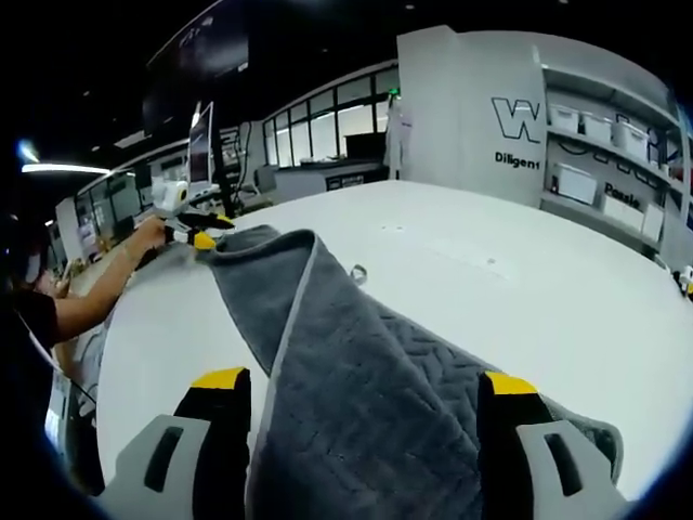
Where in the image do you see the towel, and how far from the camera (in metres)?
[325, 325], 0.205 metres

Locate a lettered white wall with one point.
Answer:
(475, 108)

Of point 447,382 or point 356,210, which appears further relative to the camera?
point 356,210

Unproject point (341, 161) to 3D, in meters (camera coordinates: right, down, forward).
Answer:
(-0.216, -1.319, 2.576)

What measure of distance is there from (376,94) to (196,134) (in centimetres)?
373.3

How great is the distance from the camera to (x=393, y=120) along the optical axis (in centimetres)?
220.0

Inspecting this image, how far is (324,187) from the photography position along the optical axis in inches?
88.68

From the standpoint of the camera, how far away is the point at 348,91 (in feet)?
11.232

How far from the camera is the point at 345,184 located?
2382mm

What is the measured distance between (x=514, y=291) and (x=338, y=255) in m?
0.276

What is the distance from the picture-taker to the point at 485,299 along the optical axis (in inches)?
9.79

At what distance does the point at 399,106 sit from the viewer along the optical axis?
2172 millimetres

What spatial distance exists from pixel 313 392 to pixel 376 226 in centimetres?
38.7

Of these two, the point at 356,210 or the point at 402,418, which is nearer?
the point at 402,418

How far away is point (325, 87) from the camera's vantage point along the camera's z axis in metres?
3.559

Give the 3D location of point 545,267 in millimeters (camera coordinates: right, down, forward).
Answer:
(324, -5, 304)

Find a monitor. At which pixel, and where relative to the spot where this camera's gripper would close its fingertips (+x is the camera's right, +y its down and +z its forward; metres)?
(200,141), offset (-0.482, -0.438, 0.351)

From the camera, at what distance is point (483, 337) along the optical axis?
0.199 m

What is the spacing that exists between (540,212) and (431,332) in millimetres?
757

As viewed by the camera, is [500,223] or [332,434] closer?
[332,434]
